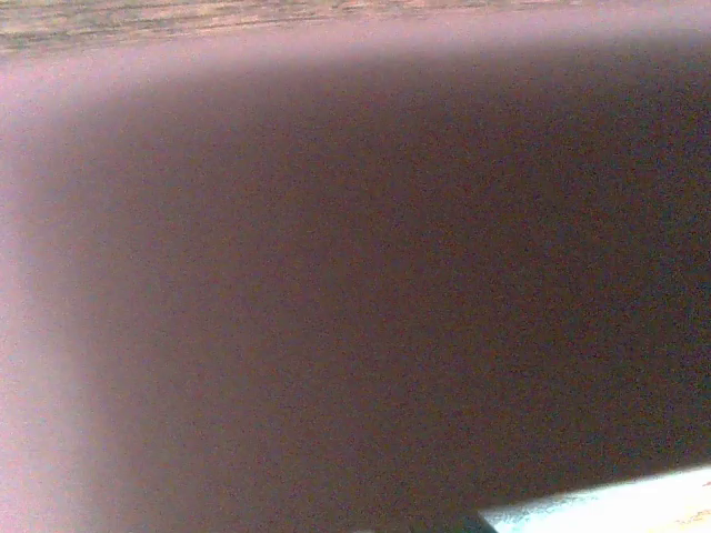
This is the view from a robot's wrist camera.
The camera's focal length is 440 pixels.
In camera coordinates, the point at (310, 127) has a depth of 0.09m.
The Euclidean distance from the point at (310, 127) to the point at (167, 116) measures 0.03m.
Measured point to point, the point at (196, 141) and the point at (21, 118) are 0.03m apart.
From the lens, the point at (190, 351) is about 0.10m away.
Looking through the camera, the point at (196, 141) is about 0.08m away.
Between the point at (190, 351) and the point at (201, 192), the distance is 0.04m.
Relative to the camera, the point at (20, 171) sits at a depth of 0.08m.
